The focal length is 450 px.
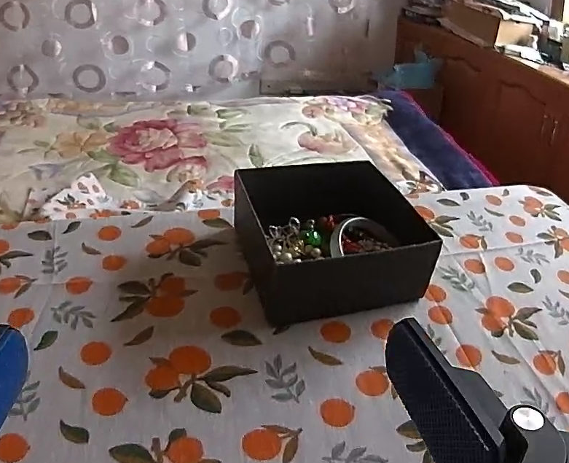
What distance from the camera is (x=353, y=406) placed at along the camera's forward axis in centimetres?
25.9

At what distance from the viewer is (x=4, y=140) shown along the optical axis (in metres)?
1.023

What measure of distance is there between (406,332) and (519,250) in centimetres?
36.2

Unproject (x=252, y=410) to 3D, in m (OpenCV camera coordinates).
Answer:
(-0.016, 0.106, 0.251)

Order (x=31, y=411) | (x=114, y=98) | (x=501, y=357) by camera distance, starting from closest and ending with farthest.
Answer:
(x=31, y=411) → (x=501, y=357) → (x=114, y=98)

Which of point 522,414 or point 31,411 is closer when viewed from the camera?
point 522,414

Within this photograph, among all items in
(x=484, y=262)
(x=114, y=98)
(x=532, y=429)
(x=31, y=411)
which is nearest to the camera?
(x=532, y=429)

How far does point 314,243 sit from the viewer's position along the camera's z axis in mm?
346

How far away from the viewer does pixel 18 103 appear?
1202 mm

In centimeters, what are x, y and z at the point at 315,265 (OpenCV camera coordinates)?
(1.9, 2.1, 28.2)

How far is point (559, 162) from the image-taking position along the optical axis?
53.57 inches

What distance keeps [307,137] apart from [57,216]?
0.730 meters

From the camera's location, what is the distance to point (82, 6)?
1686 mm

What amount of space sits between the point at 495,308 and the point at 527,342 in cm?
4.2

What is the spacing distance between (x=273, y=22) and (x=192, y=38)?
0.400 metres

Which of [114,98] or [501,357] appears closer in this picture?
[501,357]

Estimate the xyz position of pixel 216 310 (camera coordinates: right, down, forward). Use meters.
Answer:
(-0.048, 0.057, 0.316)

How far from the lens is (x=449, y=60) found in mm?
1851

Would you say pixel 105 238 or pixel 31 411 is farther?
pixel 105 238

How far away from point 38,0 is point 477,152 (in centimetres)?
205.2

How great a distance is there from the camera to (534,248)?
0.408m

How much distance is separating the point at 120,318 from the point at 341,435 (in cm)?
17.0

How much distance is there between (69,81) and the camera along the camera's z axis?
6.106 ft
